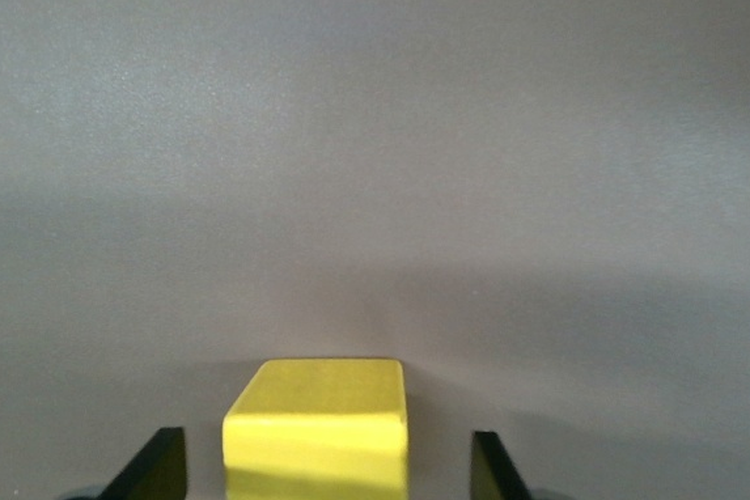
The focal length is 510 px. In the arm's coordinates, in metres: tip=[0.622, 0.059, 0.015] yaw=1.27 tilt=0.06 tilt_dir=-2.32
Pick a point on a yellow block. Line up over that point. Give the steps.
Yellow block: pixel (316, 429)
Going straight down, the gripper lands at: (333, 445)
Offset right in the image ≈ -0.002 m
Offset up in the image ≈ 0.017 m
Image right, in the arm's axes = (cos(yaw), sin(yaw)) = (cos(1.27), sin(1.27)) = (0.296, 0.955)
Image up, in the arm's axes = (-sin(yaw), cos(yaw)) = (-0.955, 0.296)
Move = offset right × image right + offset up × image up = -0.002 × (0.296, 0.955) + 0.017 × (-0.955, 0.296) = (-0.017, 0.003) m
Goal = tip + move = (0.622, 0.059) + (-0.017, 0.003) = (0.605, 0.062) m
Length of the move = √((-0.017)² + 0.003²) = 0.017 m
Lined up before moving (within 0.02 m)? 0.017 < 0.02, so yes
